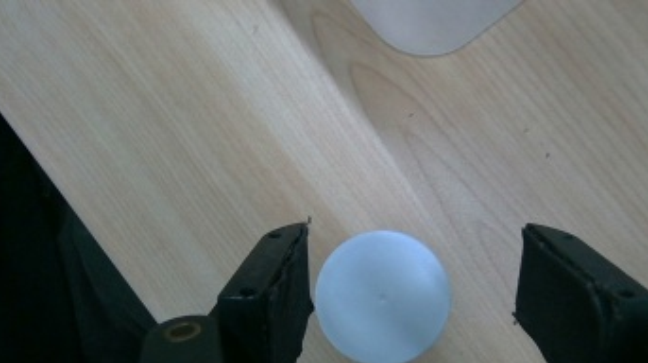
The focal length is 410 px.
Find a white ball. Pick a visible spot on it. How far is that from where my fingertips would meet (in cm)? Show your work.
Where the fingertips would meet: at (411, 250), depth ≈ 11.2 cm
White ball: at (384, 297), depth ≈ 12.1 cm
Ahead = object depth − fingertip depth = 12.1 − 11.2 = 0.9 cm
Right of the fingertips ≈ -0.7 cm
Down from the fingertips ≈ 1.4 cm
Straight-line distance = √(ahead² + right² + down²) = √(0.9² + (-0.7)² + 1.4²) = 1.8 cm
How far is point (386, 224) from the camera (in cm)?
17.4
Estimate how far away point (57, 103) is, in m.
0.176
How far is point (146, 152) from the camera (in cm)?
17.5
